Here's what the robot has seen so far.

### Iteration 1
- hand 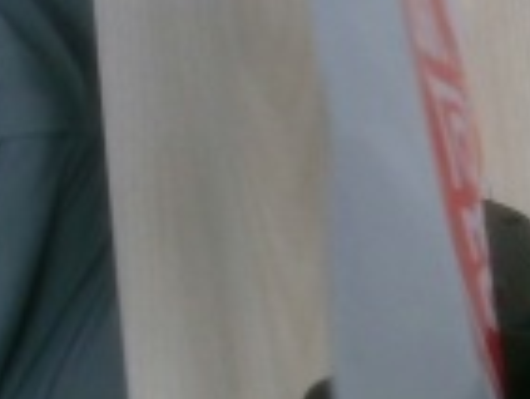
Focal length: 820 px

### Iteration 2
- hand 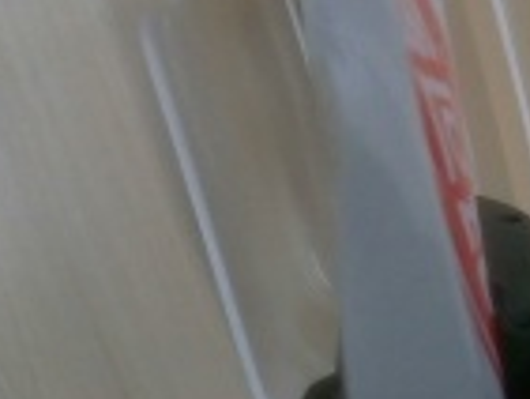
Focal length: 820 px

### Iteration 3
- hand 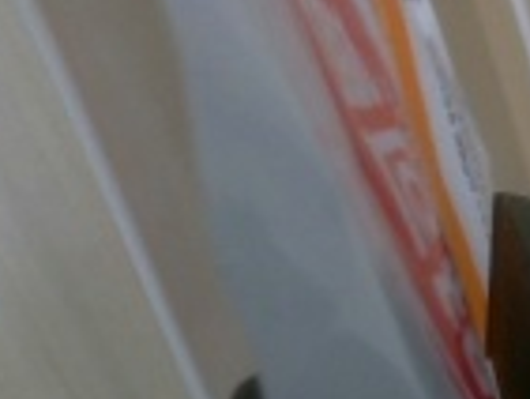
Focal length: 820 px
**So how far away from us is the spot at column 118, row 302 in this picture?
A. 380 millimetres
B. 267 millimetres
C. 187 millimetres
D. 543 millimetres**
B

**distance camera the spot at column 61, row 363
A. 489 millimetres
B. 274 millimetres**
B

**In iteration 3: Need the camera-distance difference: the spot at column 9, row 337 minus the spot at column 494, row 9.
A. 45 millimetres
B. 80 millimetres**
A

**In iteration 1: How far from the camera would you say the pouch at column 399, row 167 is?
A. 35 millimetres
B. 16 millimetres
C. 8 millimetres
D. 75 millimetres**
D

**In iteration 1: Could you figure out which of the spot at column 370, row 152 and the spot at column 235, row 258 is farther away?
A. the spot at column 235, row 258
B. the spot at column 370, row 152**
A

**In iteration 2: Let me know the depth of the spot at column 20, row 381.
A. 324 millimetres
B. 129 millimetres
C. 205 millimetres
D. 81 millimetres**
A

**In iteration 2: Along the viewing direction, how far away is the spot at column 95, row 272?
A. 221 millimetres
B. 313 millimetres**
B

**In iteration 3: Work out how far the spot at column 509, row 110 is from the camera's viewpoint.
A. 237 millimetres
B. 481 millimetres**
A

